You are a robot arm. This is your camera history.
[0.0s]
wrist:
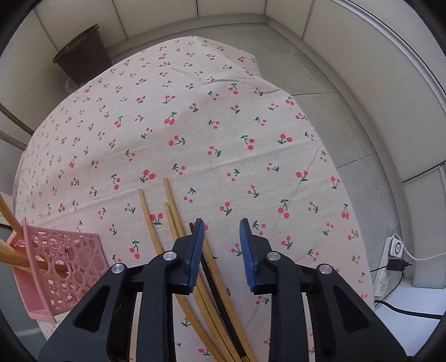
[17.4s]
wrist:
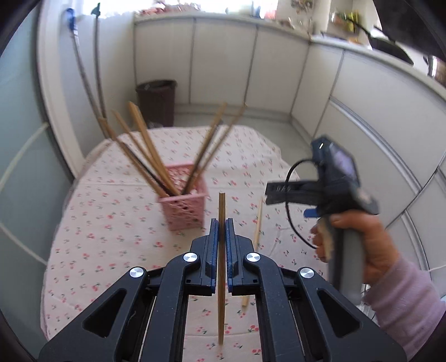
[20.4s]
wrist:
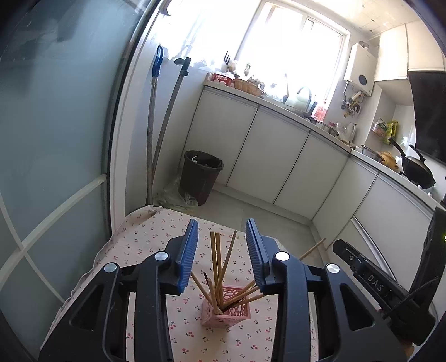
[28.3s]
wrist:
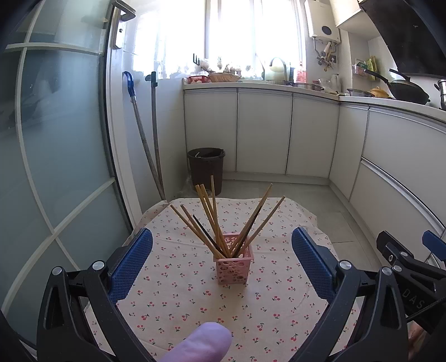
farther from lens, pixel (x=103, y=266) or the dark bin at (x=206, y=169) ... the dark bin at (x=206, y=169)
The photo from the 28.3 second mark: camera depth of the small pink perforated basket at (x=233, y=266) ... 31.3 cm
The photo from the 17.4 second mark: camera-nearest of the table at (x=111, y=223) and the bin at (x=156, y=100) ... the table
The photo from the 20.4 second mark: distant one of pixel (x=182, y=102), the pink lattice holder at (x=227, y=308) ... pixel (x=182, y=102)
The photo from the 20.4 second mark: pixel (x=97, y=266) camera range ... 29.3 cm
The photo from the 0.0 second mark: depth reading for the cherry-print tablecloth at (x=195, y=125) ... 17.6 cm
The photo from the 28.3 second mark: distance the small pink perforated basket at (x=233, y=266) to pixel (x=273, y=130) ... 108.8 cm
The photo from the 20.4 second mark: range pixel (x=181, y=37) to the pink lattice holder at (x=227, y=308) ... 87.8 cm
